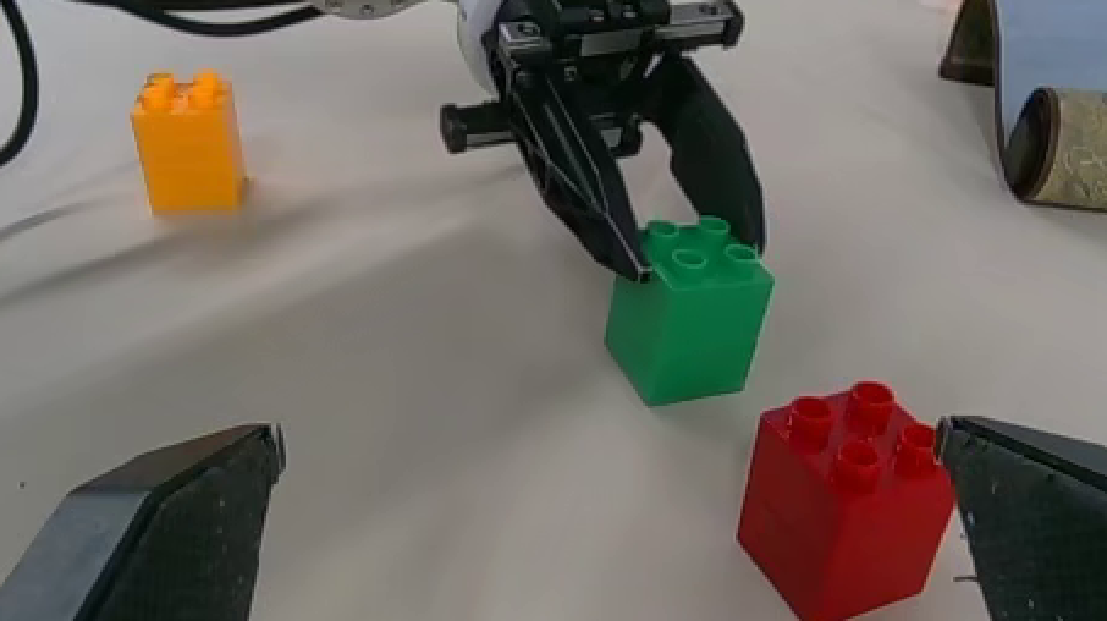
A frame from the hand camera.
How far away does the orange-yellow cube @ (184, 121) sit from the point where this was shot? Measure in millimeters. 331 mm.
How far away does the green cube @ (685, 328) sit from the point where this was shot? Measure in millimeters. 255 mm.
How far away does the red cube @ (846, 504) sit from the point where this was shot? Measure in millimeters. 186 mm.
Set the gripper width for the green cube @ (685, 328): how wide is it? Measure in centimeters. 4.2 cm.
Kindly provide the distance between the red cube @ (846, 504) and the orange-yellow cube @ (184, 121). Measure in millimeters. 260 mm.
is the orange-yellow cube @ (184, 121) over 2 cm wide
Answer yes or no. Yes.
